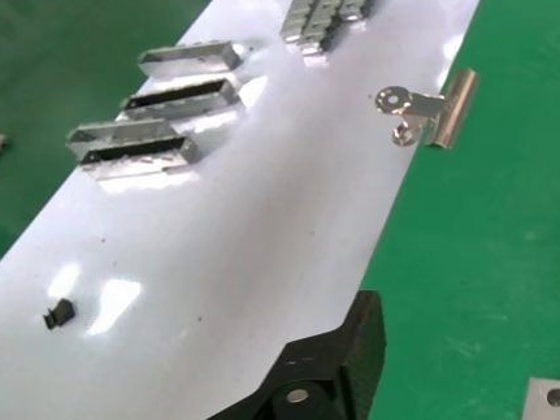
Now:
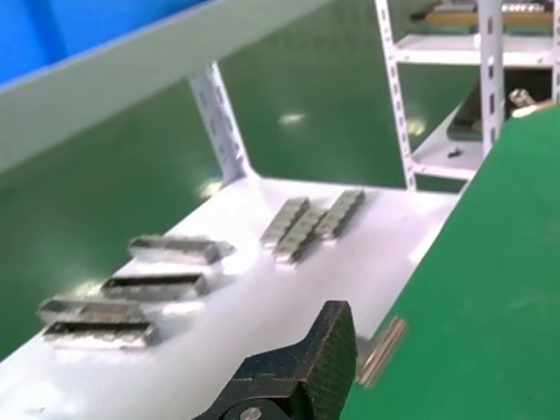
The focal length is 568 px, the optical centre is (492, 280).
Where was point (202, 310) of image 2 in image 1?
[235, 117]
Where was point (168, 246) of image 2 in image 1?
[181, 56]
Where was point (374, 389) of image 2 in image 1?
[454, 147]
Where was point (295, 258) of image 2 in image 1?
[324, 47]
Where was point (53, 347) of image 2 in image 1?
[95, 179]
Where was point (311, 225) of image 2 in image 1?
[334, 7]
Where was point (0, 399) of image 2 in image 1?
[60, 237]
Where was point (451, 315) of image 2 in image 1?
[529, 55]
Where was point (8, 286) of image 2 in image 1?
[46, 157]
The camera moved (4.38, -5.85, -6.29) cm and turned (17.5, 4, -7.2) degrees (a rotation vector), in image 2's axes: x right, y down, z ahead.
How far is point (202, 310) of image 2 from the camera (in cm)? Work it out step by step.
Same point in image 1: (235, 117)
Lens distortion: small
Without the rotation = (235, 117) rotated by (-17.5, -4, 7.2) degrees = (211, 259)
Shift in y = 259 - 310 = -51 px
Pixels from centre = 259 - 280 = -21 px
Depth = (focal length · move down - pixels from centre · move ahead) / shift = (568 · (-5.85) - (-21) · (-6.29)) / (-51) = (-3322.8 - 132.09) / (-51) = -3454.89 / (-51) = 67.7 cm
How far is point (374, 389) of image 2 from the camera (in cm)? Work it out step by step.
Same point in image 1: (454, 147)
Lens distortion: small
Without the rotation = (454, 147) rotated by (-17.5, -4, 7.2) degrees = (421, 316)
Shift in y = 316 - 389 = -73 px
Pixels from centre = 316 - 280 = 36 px
Depth = (focal length · move down - pixels from centre · move ahead) / shift = (568 · (-5.85) - 36 · (-6.29)) / (-73) = (-3322.8 - (-226.44)) / (-73) = -3096.36 / (-73) = 42.4 cm
